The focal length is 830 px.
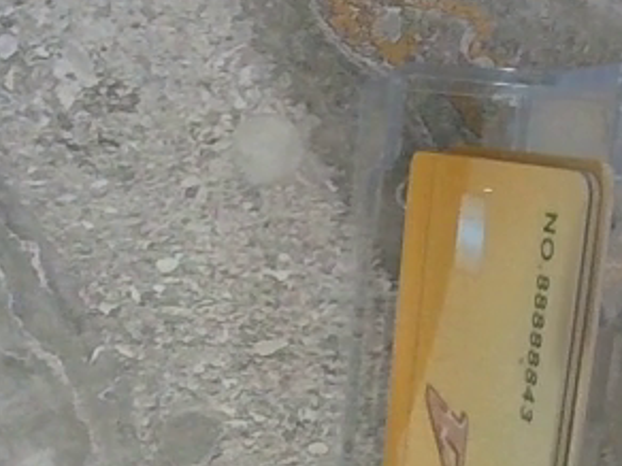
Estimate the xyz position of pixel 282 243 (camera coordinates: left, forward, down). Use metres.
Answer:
(0.005, 0.145, 0.002)

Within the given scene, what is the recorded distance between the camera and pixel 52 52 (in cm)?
14.6

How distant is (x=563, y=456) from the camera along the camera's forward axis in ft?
0.29

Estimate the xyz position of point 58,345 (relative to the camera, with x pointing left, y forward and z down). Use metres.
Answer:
(0.045, 0.152, 0.020)

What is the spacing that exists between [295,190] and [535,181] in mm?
57

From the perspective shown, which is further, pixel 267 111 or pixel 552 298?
pixel 267 111

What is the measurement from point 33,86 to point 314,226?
5.4cm

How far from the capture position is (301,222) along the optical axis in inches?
5.69

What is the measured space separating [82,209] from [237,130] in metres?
0.03

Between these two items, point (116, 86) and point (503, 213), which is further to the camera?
point (116, 86)

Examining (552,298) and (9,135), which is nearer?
(552,298)

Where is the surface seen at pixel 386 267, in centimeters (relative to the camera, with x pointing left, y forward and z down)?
(-1.3, 14.4, 0.6)

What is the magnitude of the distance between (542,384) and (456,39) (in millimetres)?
68

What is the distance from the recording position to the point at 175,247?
14.8 cm

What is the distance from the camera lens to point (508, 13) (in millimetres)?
137

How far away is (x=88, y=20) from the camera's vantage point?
0.14 m

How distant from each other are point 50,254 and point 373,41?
68 millimetres

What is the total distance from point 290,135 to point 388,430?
5.3cm

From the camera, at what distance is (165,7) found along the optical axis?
143 millimetres

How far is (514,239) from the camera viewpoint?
9.9 cm

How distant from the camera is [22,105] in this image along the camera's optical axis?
0.15 meters
